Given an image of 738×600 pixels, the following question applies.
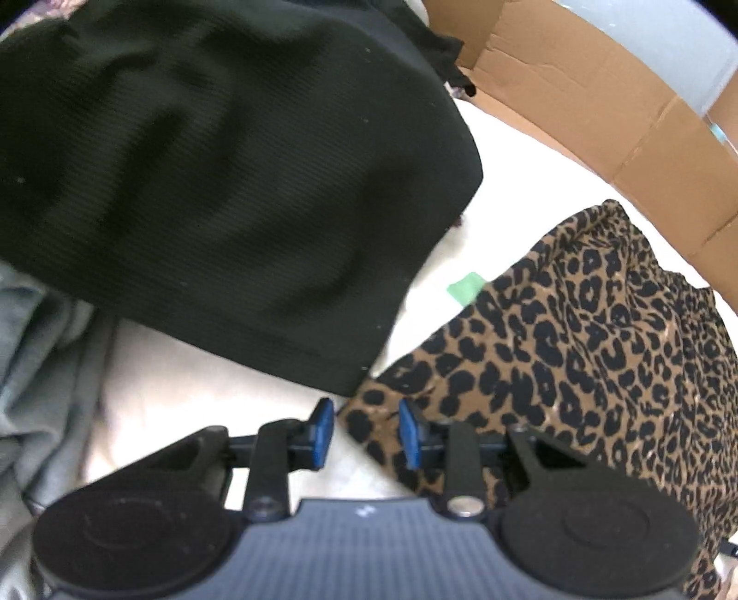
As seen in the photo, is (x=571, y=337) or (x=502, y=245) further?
(x=502, y=245)

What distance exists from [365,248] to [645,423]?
0.26 meters

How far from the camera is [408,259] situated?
207mm

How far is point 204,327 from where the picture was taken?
13.8 cm

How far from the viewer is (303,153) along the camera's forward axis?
0.14 metres

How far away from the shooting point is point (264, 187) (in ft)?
0.45

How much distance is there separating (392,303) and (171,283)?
0.12 meters

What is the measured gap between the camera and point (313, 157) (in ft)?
0.47

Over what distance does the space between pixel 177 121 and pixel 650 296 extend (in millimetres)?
399

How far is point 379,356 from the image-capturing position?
0.20m

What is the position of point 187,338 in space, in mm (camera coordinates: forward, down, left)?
(133, 7, 76)

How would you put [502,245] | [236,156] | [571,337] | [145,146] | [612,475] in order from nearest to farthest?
[612,475]
[145,146]
[236,156]
[571,337]
[502,245]

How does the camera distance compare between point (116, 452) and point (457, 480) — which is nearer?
point (457, 480)

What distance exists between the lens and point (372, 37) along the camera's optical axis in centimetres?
14.5

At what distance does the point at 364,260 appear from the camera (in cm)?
18.5

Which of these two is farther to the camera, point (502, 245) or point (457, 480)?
point (502, 245)

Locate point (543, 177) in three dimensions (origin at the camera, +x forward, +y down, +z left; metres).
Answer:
(0.320, -0.163, -0.202)

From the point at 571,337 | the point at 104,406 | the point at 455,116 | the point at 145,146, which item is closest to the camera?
the point at 145,146

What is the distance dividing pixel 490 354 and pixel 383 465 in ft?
0.30

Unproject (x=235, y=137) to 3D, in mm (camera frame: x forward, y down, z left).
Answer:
(122, -78, 54)

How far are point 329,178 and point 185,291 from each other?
8.5 centimetres

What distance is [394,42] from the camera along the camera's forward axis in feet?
0.54

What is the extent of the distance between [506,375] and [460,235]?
11.9cm
